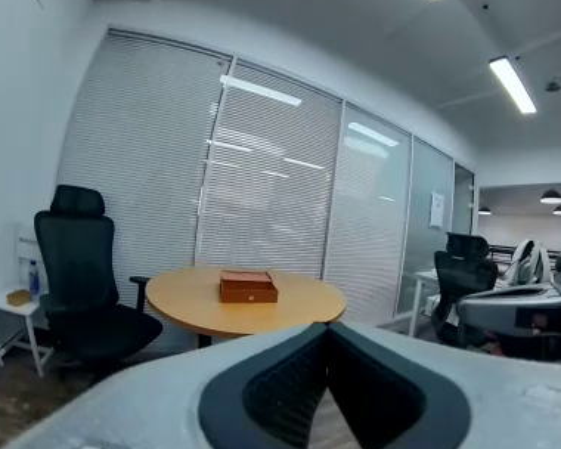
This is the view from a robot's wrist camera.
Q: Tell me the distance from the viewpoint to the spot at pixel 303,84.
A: The camera is 184.4 centimetres from the spot at pixel 303,84.
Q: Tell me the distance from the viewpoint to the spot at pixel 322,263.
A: The camera is 203.2 centimetres from the spot at pixel 322,263.
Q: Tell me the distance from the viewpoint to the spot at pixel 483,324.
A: The camera is 14.7 centimetres from the spot at pixel 483,324.
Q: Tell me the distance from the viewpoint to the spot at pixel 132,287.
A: The camera is 148.6 centimetres from the spot at pixel 132,287.
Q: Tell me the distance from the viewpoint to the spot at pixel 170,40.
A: The camera is 143.8 centimetres from the spot at pixel 170,40.
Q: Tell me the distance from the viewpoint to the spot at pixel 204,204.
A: The camera is 166.2 centimetres from the spot at pixel 204,204.
